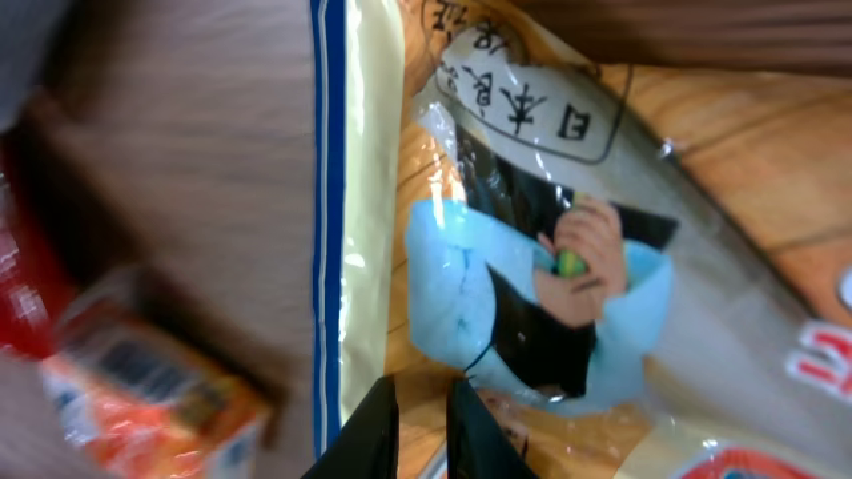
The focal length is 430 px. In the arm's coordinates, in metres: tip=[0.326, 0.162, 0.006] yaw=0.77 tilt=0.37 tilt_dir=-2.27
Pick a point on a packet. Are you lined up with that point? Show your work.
Packet: at (534, 253)
Where the gripper would land: (421, 396)
Offset right in the picture: about 0.019 m
Offset up in the picture: about 0.037 m
Picture right, in the arm's axes = (cos(yaw), sin(yaw)) = (cos(0.77), sin(0.77)) = (0.718, 0.696)
Picture up, in the arm's axes = (-sin(yaw), cos(yaw)) = (-0.696, 0.718)
Move = offset right * picture right + offset up * picture up = 0.019 * (0.718, 0.696) + 0.037 * (-0.696, 0.718) = (-0.012, 0.040) m
Target = tip + move = (0.326, 0.162) + (-0.012, 0.040) = (0.314, 0.202) m
Length of the move = sqrt((-0.012)^2 + 0.040^2) = 0.042 m
Lined up (within 0.02 m)? 0.042 >= 0.02, so no
